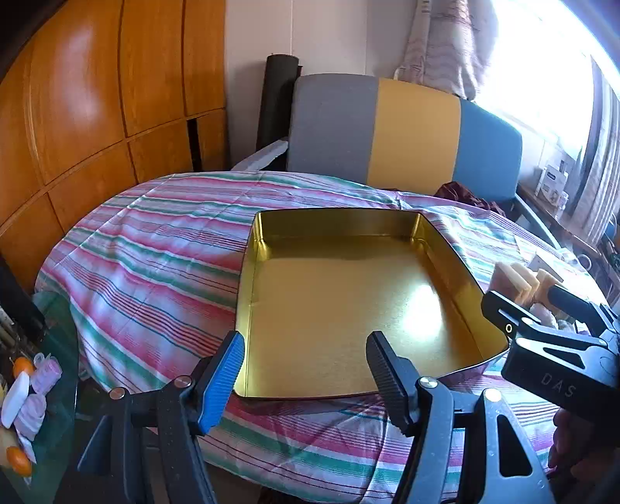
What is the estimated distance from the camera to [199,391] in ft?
0.228

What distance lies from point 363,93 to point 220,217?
84.9 cm

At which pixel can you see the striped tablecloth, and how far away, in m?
[155, 264], 0.339 m

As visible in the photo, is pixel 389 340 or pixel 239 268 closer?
pixel 389 340

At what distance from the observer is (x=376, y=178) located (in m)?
0.947

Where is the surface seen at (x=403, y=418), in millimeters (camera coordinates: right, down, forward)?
(33, 50, 64)

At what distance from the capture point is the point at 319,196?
503mm

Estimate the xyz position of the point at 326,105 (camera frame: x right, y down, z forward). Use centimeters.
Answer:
(9.3, -72.1, 85.7)

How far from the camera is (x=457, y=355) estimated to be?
228 millimetres

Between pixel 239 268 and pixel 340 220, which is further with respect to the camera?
pixel 340 220

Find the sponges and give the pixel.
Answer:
[515,283]

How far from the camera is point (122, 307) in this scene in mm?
270

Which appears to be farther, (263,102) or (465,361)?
(263,102)

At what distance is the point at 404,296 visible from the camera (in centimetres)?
29.6

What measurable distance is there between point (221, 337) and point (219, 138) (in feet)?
4.324

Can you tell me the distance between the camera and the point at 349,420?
0.603 feet

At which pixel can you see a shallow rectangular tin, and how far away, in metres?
(337,295), 0.298 metres

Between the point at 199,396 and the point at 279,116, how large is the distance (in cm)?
120.6

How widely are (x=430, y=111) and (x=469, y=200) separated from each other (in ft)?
1.489

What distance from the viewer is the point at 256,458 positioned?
6.24 inches
